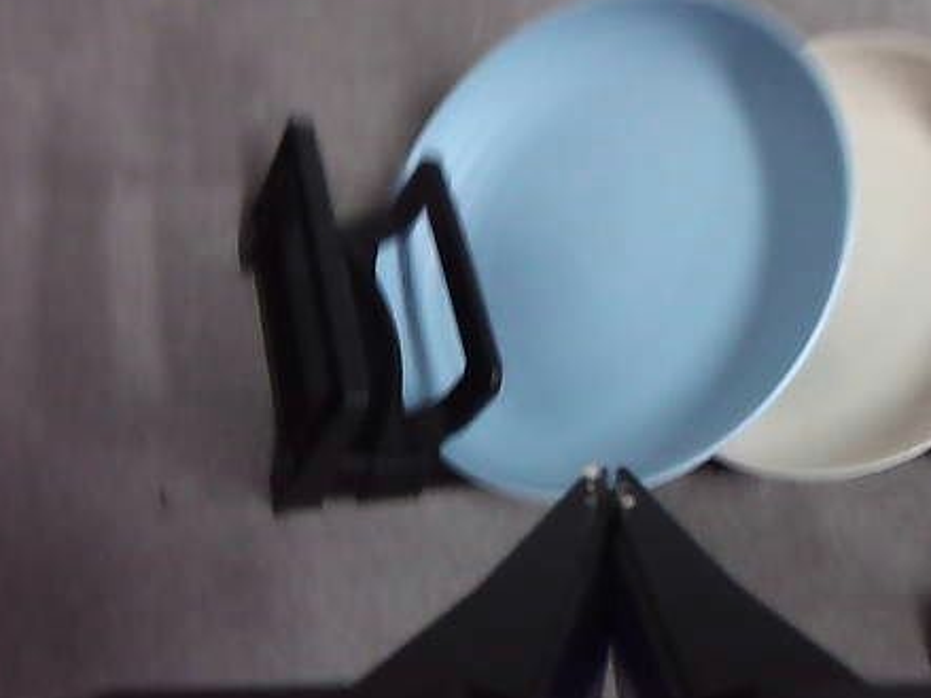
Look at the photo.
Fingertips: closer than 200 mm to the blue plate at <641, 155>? no
